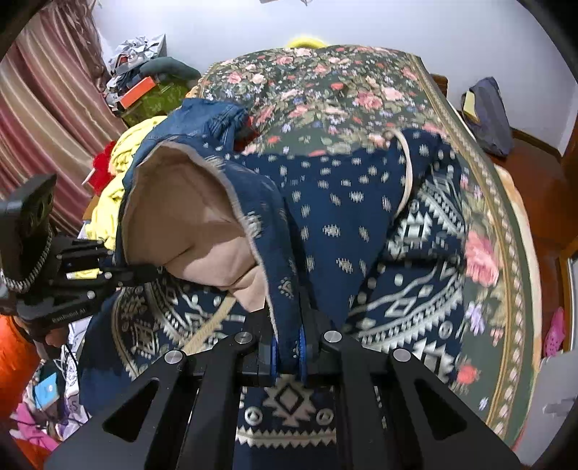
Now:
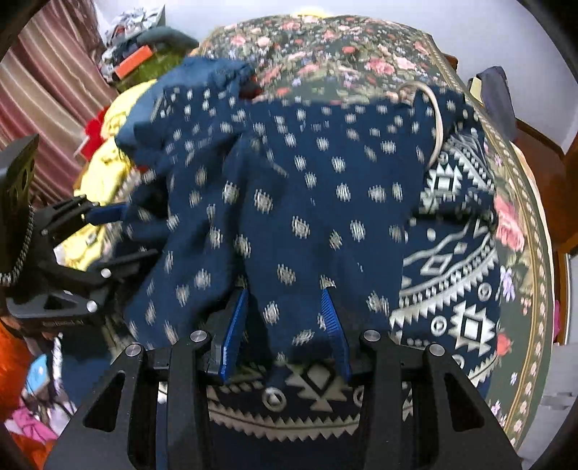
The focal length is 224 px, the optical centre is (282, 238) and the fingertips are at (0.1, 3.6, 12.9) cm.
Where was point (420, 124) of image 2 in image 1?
[390, 174]
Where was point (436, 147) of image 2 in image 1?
[404, 196]
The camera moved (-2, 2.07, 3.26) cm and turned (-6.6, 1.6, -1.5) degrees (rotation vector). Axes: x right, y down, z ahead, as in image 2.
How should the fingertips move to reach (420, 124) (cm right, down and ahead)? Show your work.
Same point in image 1: (390, 174)
Lens distortion: too large to triangulate
Estimated depth ~ 14.6 cm
Right of the camera ~ 11.9 cm
Down from the camera ~ -9.8 cm
From the fingertips = (right, down, depth) - fingertips = (11.9, -9.8, 14.6) - (0.1, 3.6, 12.9) = (11.8, -13.4, 1.7) cm
Between the fingers? no
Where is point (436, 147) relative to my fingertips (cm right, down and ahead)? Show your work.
Same point in image 1: (404, 196)
Lens distortion: too large to triangulate
Estimated depth ~ 14.0 cm
Right of the camera ~ 12.6 cm
Down from the camera ~ -7.5 cm
From the fingertips = (right, down, depth) - fingertips = (12.6, -7.5, 14.0) - (0.1, 3.6, 12.9) = (12.5, -11.1, 1.1) cm
Between the fingers? no
